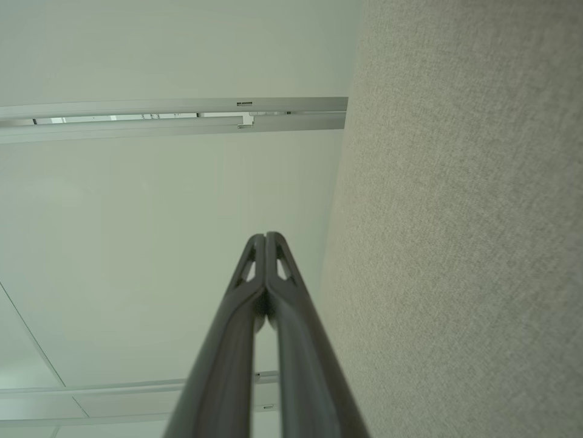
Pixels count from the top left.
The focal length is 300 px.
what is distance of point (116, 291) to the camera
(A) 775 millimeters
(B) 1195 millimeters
A
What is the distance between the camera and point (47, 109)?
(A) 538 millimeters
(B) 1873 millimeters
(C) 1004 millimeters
A
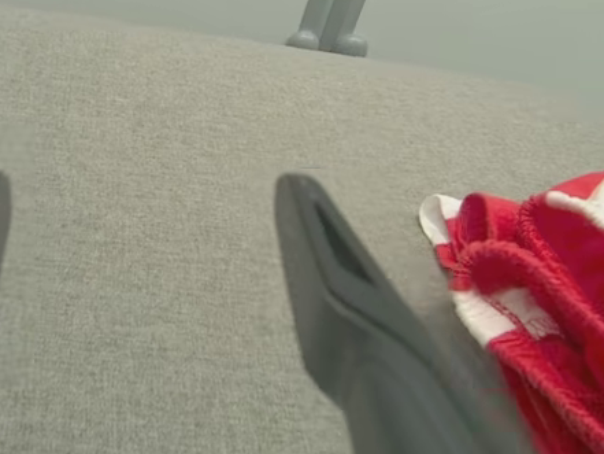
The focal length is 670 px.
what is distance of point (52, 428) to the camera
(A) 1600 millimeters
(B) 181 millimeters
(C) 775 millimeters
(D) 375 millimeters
B
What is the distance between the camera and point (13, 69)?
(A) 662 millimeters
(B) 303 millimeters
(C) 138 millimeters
B
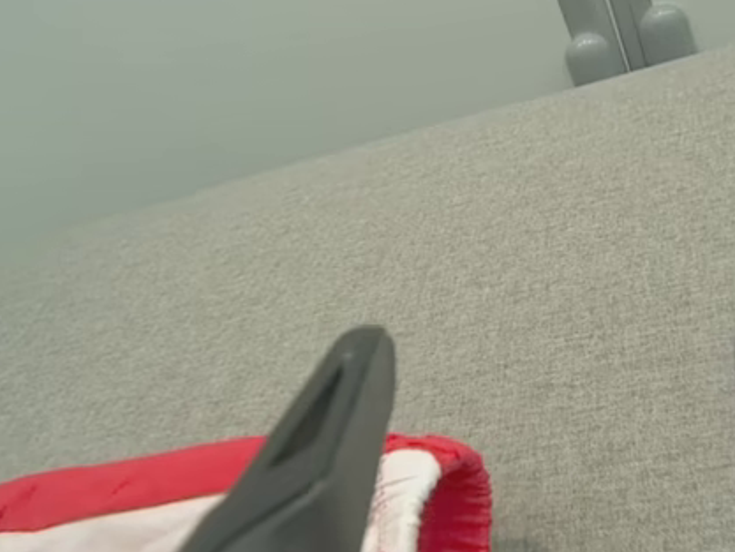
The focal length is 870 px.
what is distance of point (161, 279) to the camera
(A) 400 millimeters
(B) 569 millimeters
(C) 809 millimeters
A
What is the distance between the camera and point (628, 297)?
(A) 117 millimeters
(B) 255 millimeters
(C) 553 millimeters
B
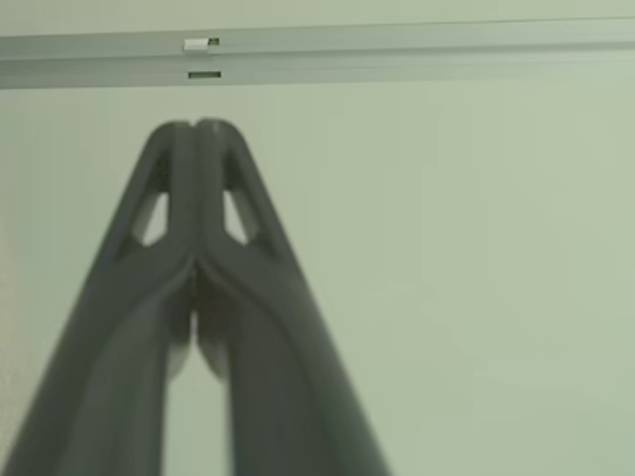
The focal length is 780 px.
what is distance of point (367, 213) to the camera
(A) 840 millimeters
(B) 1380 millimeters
A
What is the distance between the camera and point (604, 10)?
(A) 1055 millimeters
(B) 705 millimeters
B
